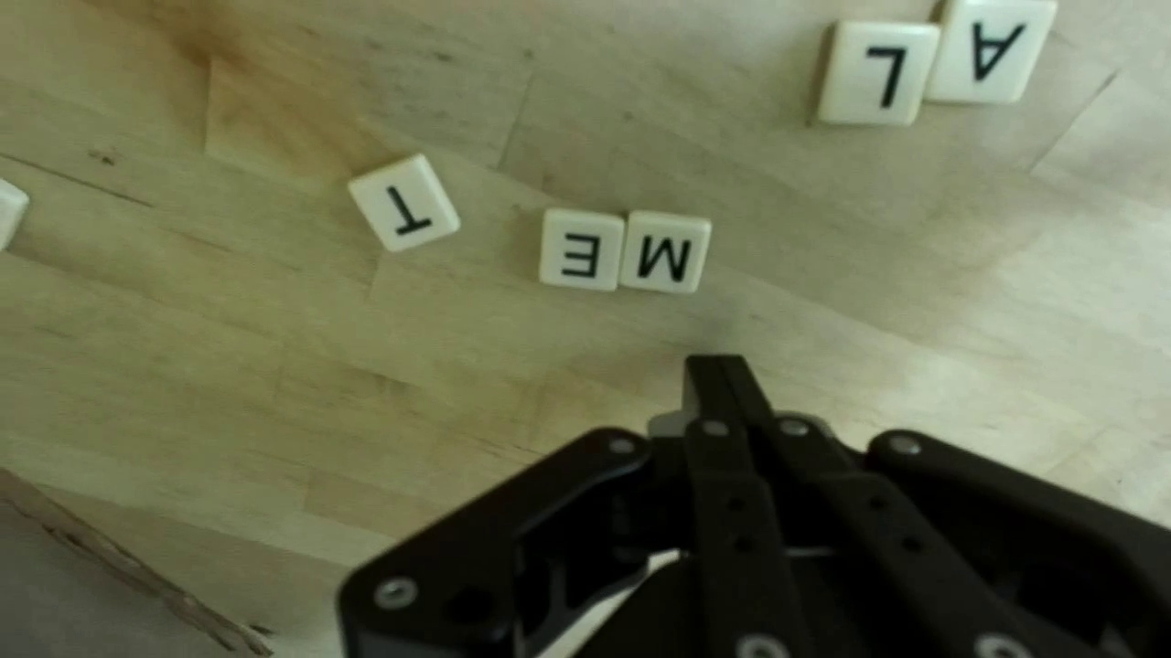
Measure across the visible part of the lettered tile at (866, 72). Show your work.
Actual size ≈ 1.9 cm
Edges: (827, 71), (928, 75)
Size in the image = √((928 - 827)² + (75 - 71)²) = 101 px
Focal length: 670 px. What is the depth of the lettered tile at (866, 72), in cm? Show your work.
Distance from the camera = focal length × actual size / size in the image = 670 × 1.9 / 101 = 12.6 cm
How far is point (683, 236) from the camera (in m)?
0.152
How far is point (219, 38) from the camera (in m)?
0.134
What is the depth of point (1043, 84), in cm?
13.3
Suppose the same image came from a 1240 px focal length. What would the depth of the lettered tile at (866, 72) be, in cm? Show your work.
Distance from the camera = focal length × actual size / size in the image = 1240 × 1.9 / 101 = 23.3 cm
